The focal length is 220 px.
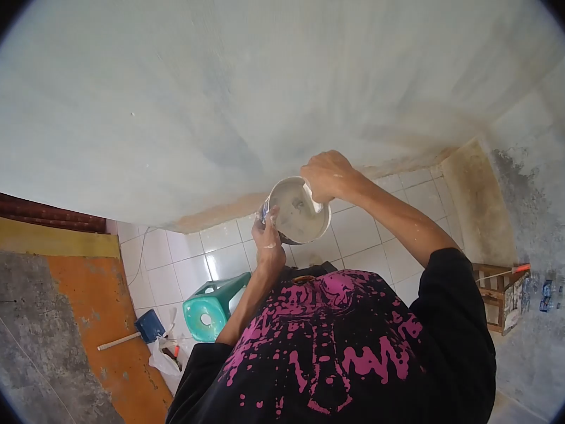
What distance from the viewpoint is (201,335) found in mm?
894

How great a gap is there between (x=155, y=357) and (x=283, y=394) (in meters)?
1.541

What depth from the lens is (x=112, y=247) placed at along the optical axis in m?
1.345

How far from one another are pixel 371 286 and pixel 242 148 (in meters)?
0.505

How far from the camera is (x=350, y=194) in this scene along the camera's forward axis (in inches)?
12.08

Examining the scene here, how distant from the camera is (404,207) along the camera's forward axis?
0.981 ft

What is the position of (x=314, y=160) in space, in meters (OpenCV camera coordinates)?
(0.056, -0.090, 0.371)

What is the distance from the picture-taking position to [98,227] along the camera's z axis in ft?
4.411

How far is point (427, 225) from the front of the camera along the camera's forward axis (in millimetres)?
283

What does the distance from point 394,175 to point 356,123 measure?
2.973 ft

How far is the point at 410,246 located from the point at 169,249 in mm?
1541

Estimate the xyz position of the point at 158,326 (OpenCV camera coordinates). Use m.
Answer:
(-0.973, 0.876, 1.313)

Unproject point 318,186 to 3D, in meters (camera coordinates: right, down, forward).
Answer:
(0.059, -0.041, 0.349)

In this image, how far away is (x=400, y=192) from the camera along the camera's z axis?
1388 millimetres

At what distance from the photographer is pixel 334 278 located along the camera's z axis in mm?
379

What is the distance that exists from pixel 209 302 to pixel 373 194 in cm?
88.9

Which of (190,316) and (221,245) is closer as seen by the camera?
(190,316)

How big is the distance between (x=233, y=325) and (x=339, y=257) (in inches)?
40.73

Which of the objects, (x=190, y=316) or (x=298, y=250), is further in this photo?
(x=298, y=250)

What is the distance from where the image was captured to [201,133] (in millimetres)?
488
